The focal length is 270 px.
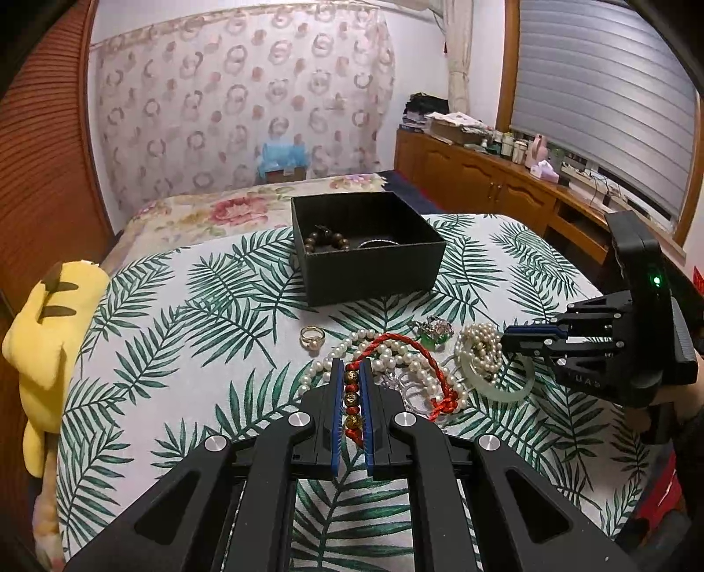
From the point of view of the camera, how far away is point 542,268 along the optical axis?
322 millimetres

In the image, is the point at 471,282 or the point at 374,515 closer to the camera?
the point at 374,515

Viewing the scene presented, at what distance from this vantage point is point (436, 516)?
42 mm

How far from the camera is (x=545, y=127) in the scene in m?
1.171

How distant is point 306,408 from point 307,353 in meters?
0.118

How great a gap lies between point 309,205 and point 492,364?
9.84 inches

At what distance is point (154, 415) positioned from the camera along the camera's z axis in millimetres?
147

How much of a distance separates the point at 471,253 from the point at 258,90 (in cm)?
198.0

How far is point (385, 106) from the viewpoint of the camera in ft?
5.865

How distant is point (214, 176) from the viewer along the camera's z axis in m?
1.694

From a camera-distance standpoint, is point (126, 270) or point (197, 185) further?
point (197, 185)

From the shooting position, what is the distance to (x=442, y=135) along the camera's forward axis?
157.0 cm

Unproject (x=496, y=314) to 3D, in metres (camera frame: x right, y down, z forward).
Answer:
(0.146, 0.015, 0.246)

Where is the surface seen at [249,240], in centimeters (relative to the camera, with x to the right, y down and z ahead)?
(-12.8, -7.4, 31.8)

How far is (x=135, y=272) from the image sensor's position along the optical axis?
268mm

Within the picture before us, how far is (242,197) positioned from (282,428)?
1.310 meters

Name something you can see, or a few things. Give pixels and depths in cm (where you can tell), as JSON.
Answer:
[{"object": "brown bead bracelet", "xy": [332, 239]}, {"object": "gold ring", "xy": [312, 337]}, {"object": "red cord bracelet", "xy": [428, 355]}, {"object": "wooden cabinet", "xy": [484, 180], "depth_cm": 136.0}, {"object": "floral cover", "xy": [211, 216], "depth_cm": 101.7}, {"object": "yellow plush toy", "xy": [44, 343]}]

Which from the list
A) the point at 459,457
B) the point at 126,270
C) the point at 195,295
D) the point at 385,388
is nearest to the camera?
the point at 459,457
